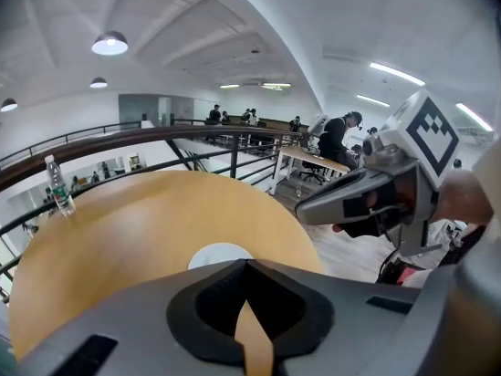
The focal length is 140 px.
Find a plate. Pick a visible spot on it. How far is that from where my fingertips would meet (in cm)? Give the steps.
Where the fingertips would meet: pixel (254, 254), depth ≈ 11.0 cm
Plate: pixel (219, 255), depth ≈ 30.8 cm
Forward = object depth − fingertip depth = 30.8 − 11.0 = 19.8 cm
Right of the fingertips ≈ -6.8 cm
Down from the fingertips ≈ 10.1 cm
Total distance = √(forward² + right² + down²) = √(19.8² + (-6.8)² + 10.1²) = 23.2 cm
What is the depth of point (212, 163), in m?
4.959
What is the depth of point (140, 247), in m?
0.291
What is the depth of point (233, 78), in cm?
550.5
